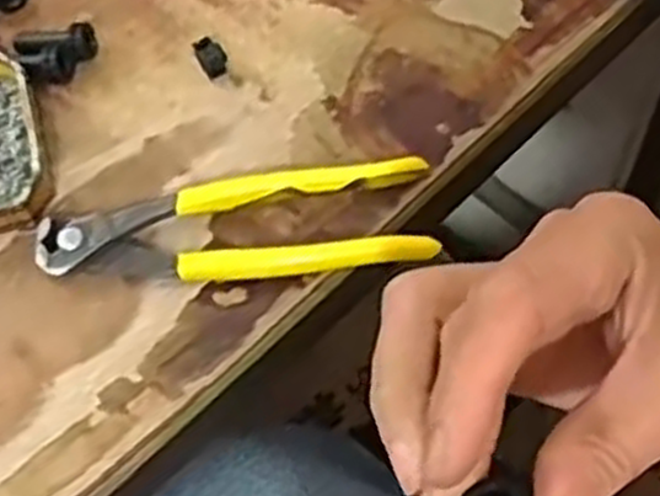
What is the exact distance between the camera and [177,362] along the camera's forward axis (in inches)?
15.57

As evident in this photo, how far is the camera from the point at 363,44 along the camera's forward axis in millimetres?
472

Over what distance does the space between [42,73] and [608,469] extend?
1.124 feet

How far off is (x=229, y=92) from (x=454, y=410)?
29.3 centimetres

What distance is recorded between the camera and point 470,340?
20.9cm

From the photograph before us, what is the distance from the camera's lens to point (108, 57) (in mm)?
474

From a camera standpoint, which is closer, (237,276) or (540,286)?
(540,286)

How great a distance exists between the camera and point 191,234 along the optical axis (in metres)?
0.424

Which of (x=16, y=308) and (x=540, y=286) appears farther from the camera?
(x=16, y=308)

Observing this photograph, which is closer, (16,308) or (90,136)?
(16,308)

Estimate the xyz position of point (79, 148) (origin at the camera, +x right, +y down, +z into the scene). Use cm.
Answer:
(-11.6, -4.6, 45.3)

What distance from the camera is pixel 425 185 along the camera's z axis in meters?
0.434

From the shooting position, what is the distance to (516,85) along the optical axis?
1.497 feet

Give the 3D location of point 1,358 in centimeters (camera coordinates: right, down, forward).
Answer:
(-13.4, 4.5, 40.3)

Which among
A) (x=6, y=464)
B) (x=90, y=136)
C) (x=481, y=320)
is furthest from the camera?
(x=90, y=136)

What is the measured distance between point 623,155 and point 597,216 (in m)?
0.715

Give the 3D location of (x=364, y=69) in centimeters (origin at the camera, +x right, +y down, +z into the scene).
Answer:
(1.7, -8.6, 46.6)

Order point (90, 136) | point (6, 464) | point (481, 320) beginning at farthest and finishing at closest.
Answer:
point (90, 136)
point (6, 464)
point (481, 320)

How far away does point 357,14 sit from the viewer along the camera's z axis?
48.3cm

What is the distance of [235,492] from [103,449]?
89 millimetres

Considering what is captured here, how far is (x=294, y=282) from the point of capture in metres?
0.410

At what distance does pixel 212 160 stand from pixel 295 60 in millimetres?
68
